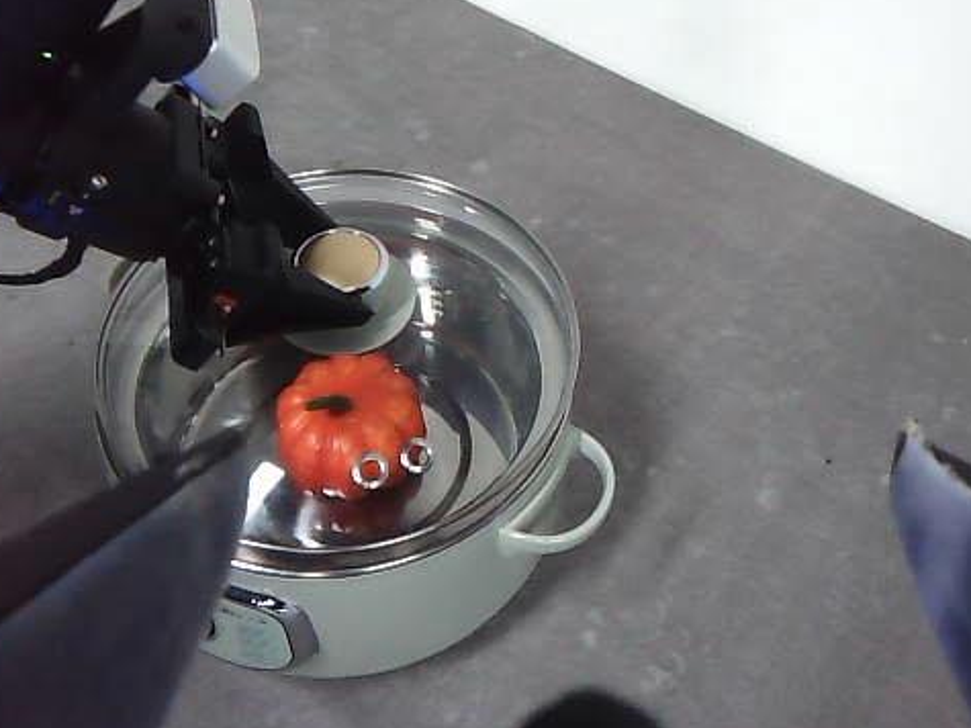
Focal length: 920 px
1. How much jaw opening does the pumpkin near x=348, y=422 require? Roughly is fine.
approx. 8 cm
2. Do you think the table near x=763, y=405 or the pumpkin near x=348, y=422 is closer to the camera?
the pumpkin
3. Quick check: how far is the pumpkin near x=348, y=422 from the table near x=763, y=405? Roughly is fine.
approx. 31 cm
